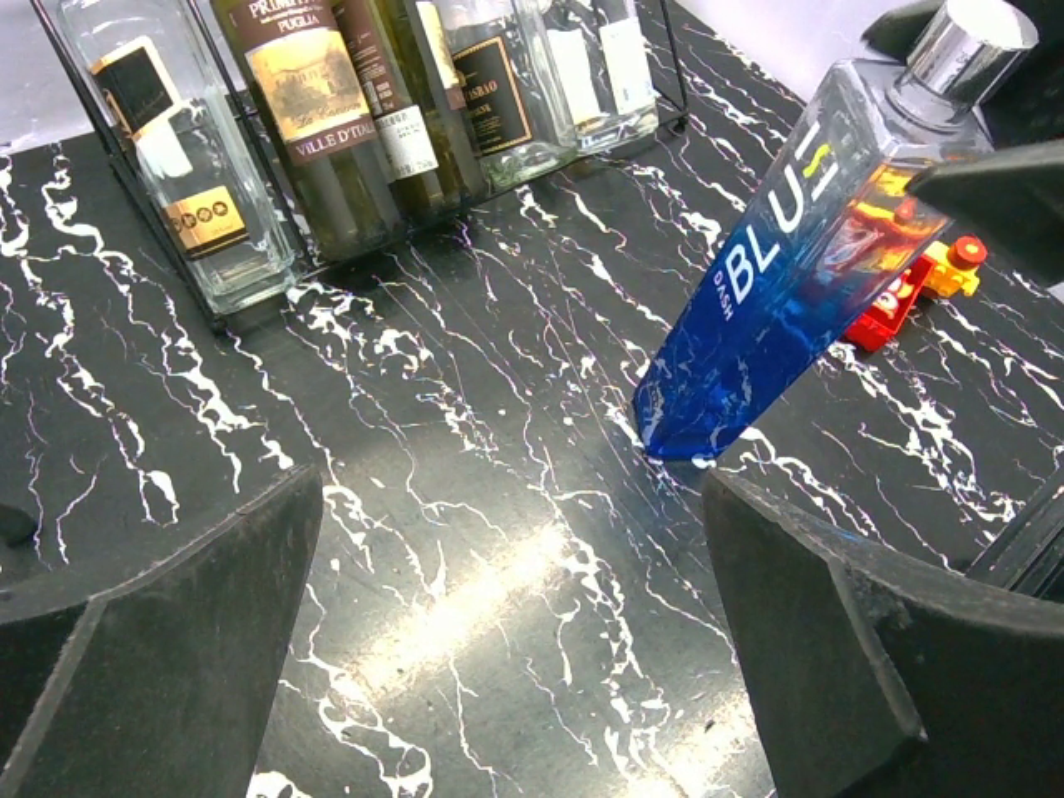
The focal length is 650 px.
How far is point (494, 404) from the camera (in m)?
0.48
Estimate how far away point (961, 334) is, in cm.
58.8
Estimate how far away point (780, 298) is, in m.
0.32
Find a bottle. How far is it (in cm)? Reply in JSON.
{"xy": [828, 231], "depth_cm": 27.9}
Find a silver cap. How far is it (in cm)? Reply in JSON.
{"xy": [970, 49], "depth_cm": 22.4}
